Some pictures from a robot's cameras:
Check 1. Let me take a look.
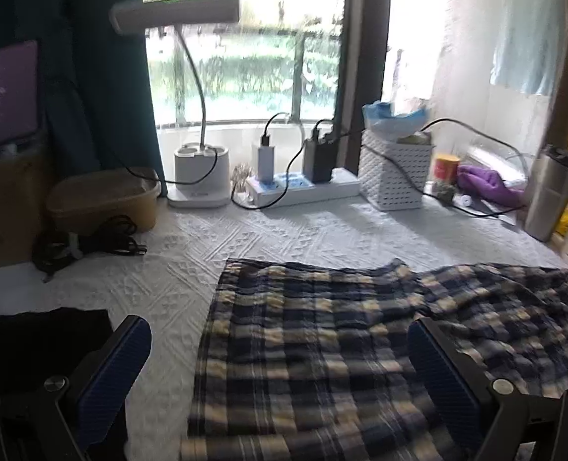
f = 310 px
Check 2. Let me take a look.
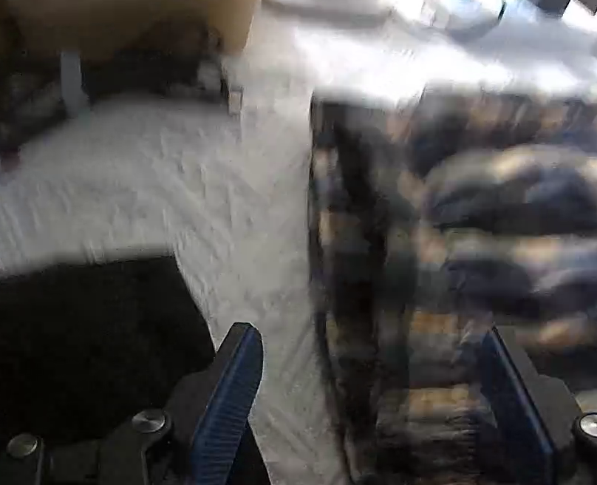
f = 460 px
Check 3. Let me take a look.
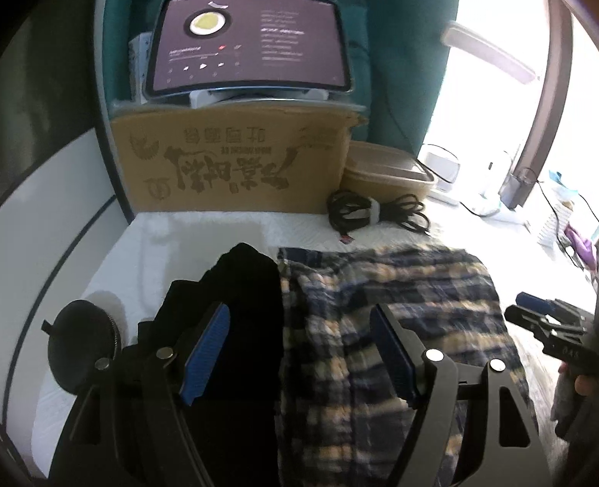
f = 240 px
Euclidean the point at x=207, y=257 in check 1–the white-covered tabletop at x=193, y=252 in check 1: 2.1 centimeters
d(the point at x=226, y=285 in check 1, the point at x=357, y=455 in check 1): 20.5 centimeters
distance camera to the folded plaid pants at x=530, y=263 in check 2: 15.1 centimeters
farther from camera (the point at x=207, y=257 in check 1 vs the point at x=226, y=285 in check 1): The point at x=207, y=257 in check 1
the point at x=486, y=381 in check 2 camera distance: 10.4 centimeters
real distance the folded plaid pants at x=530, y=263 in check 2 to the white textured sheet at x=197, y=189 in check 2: 14.4 centimeters
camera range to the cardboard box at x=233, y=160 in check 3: 23.4 centimeters
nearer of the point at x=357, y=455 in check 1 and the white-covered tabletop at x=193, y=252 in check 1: The point at x=357, y=455 in check 1
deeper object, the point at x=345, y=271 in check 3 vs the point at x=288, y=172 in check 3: The point at x=288, y=172 in check 3
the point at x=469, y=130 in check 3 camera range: 37.7 centimeters
